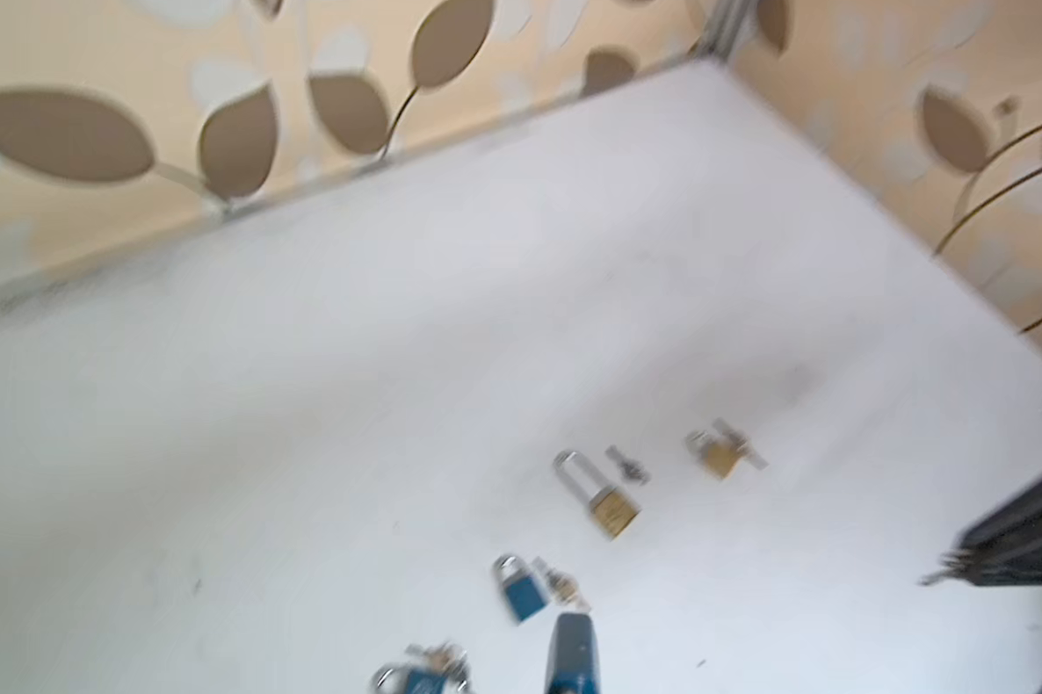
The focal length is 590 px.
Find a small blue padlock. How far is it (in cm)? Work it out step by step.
Position in the image: (518, 585)
Edges: (504, 556), (533, 614)
Size in pixels = sqrt((533 - 504)**2 + (614 - 556)**2) = 65 px
Real size ~ 4.5 cm
Depth = focal length * real size / size in pixels = 590 * 4.5 / 65 = 40.8 cm
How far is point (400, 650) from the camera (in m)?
0.388
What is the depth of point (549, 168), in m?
0.638
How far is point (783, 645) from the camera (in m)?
0.439
